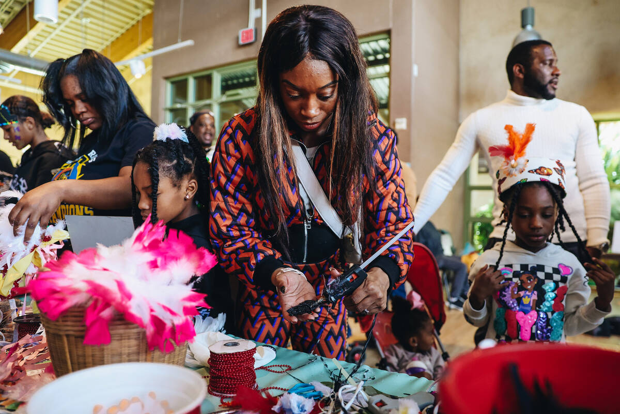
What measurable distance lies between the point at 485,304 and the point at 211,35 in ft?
23.8

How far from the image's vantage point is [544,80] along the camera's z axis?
1.82 metres

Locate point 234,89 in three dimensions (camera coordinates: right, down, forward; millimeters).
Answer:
(-1362, -2115, 7676)

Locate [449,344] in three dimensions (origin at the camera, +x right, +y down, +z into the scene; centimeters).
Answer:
(116, 115, 355)

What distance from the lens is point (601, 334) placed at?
378 cm

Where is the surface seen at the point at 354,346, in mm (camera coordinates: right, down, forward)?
(319, 993, 3043)

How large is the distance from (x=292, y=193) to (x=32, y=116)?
2490 millimetres

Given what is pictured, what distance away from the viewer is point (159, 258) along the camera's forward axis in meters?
0.65

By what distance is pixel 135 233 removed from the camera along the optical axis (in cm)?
66

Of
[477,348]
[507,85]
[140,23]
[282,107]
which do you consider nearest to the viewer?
[477,348]

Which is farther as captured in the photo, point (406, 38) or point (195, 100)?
point (195, 100)

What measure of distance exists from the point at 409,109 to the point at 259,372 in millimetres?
5095

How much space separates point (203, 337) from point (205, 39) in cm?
760

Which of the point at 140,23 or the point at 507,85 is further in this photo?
the point at 140,23

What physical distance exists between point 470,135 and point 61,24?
1159cm

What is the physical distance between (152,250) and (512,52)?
6.02 ft

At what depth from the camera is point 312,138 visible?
1.18 metres

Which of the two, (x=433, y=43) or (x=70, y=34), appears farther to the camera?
(x=70, y=34)

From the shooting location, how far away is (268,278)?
41.1 inches

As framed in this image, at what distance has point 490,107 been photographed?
195 centimetres

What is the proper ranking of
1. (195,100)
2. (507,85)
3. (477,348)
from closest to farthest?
(477,348) → (507,85) → (195,100)

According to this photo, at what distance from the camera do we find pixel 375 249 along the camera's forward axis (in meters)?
1.16

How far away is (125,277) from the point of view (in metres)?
0.59
